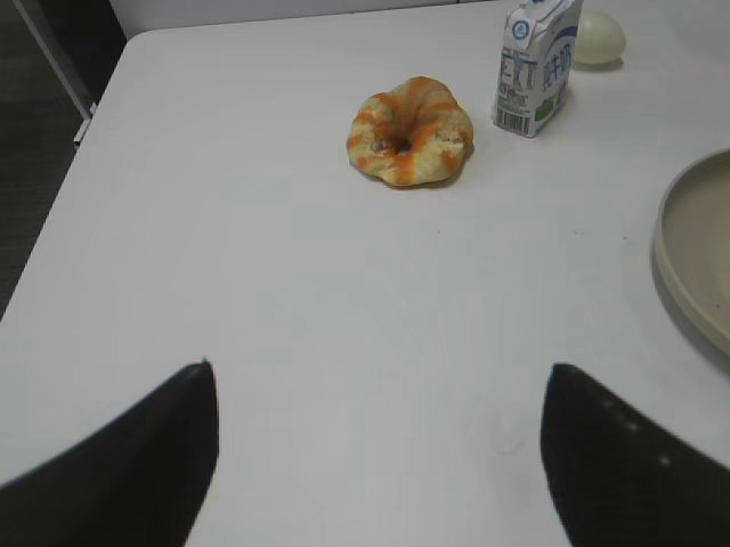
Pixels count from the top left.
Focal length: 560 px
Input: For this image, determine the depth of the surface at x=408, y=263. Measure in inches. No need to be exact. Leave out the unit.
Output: 15
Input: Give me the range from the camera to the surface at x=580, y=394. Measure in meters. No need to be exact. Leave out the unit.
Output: 0.10
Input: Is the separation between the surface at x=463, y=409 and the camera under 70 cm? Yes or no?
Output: yes
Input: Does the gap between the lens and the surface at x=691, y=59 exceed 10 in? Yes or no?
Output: yes
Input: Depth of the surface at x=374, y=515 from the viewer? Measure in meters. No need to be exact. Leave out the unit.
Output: 0.28
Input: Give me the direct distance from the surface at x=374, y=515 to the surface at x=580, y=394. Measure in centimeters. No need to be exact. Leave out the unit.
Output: 21
